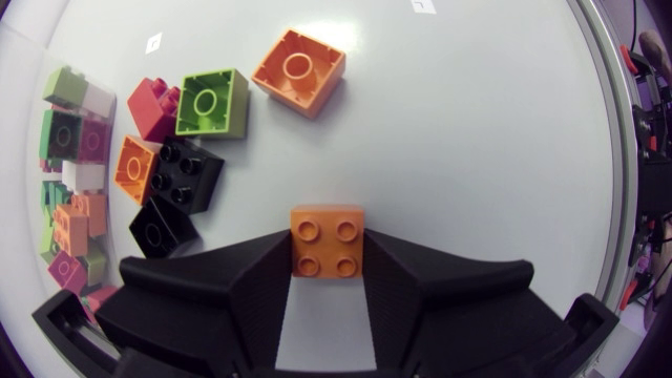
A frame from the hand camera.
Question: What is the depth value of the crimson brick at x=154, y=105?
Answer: Approximately 93 mm.

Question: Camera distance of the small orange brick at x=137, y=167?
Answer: Approximately 108 mm.

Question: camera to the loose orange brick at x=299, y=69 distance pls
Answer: Approximately 106 mm.

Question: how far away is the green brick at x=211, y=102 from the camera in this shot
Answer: Approximately 109 mm.

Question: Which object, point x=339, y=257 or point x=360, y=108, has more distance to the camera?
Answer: Point x=360, y=108.

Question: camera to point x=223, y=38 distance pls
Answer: Approximately 124 mm.

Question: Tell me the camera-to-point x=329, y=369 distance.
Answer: Approximately 117 mm.

